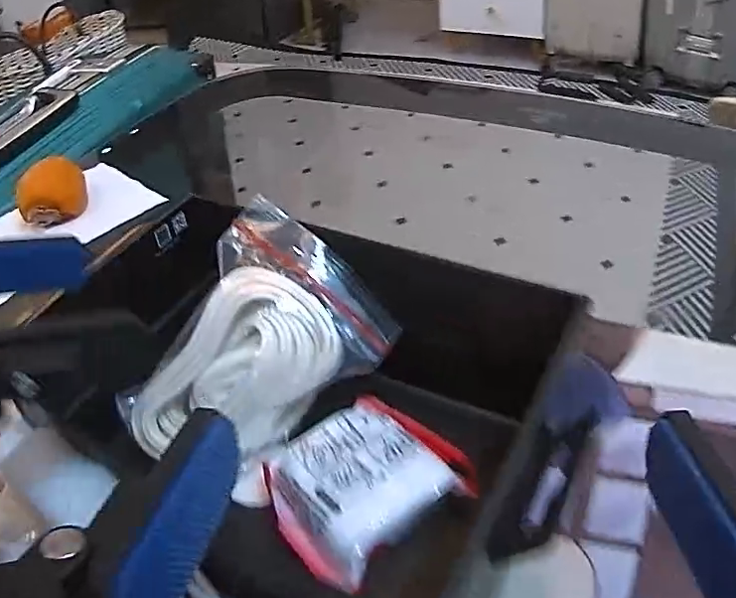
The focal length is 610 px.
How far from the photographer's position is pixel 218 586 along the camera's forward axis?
17.2cm

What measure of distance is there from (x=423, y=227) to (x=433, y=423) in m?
0.155

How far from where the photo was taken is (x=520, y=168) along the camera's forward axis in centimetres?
41.3

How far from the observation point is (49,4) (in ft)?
8.696

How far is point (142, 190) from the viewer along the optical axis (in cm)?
43.3

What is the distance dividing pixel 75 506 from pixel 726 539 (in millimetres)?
158

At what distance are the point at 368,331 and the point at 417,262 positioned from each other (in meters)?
0.034

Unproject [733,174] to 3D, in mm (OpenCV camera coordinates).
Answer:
(267, -90, 385)

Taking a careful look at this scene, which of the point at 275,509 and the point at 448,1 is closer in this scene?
the point at 275,509

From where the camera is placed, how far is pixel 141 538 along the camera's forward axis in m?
0.076

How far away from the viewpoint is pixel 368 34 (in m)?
2.145

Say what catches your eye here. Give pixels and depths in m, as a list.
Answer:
- box (495,329): 0.210 m

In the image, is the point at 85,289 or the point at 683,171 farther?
the point at 683,171

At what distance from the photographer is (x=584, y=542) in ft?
0.641

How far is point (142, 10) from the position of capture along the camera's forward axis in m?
2.411

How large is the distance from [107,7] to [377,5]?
4.411 feet

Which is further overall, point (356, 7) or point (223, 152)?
point (356, 7)

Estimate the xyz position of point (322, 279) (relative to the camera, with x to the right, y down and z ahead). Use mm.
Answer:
(-17, -7, 229)
